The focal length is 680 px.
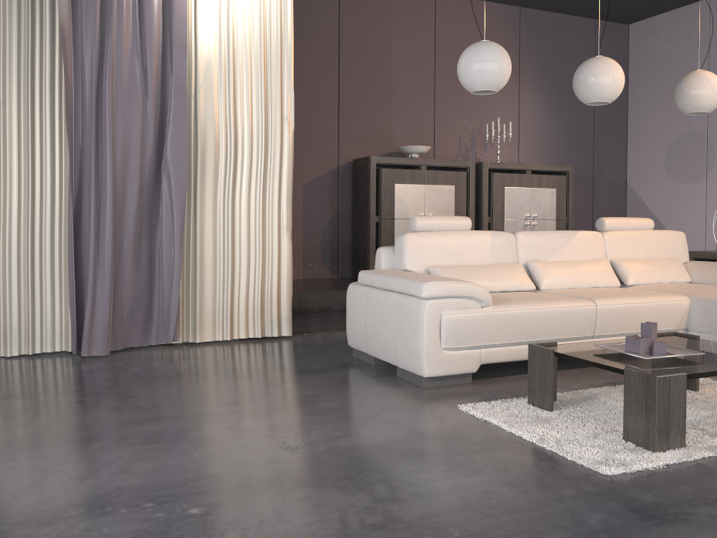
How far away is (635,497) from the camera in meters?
2.09

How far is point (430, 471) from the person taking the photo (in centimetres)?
229

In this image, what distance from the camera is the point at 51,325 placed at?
13.6 feet

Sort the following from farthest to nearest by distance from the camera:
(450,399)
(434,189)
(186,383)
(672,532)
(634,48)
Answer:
(634,48) → (434,189) → (186,383) → (450,399) → (672,532)

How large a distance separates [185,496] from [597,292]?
113 inches

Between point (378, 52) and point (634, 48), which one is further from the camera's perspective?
point (634, 48)

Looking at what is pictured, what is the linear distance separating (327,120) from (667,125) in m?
3.63

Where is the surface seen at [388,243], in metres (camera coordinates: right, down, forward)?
(0.26, -0.22, 5.90)

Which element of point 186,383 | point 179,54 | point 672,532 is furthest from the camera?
point 179,54

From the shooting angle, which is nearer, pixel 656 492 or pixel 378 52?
pixel 656 492

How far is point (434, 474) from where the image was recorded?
2261 millimetres

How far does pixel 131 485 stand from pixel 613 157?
21.8ft

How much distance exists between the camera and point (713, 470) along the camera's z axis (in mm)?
2322

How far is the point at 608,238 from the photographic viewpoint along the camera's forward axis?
4.69m

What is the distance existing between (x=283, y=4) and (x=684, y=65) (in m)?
4.41

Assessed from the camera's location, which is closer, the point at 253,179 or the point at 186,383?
the point at 186,383

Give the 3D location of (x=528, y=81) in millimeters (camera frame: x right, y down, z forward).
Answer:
(1747, -1925, 6923)

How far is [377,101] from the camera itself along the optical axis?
6222 mm

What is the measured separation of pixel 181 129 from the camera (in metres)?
4.22

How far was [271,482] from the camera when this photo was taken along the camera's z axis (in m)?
2.18

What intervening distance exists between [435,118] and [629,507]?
4.96 metres

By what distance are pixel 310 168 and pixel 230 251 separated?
1.69 metres

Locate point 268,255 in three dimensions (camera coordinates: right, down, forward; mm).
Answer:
(-618, -91, 4689)
